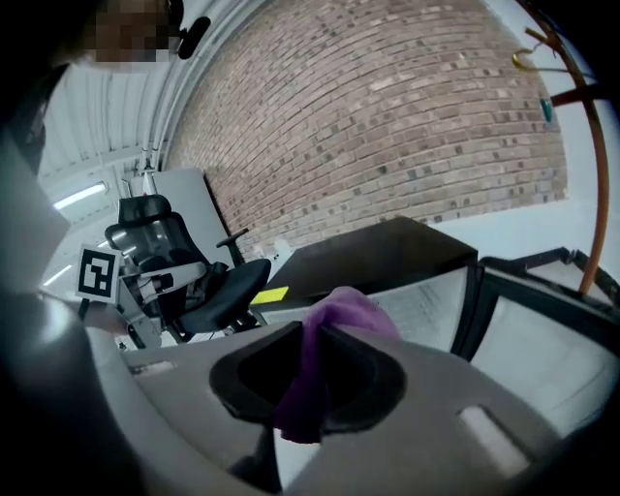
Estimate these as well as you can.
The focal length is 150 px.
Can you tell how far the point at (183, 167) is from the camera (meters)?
Approximately 1.397m.
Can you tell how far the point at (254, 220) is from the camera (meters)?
Approximately 1.167m.
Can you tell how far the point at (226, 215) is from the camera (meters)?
Approximately 1.330m.
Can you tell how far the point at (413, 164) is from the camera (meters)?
Approximately 0.533m.
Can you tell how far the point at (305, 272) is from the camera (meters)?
Approximately 0.330m.
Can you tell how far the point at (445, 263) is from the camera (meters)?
Approximately 0.173m.
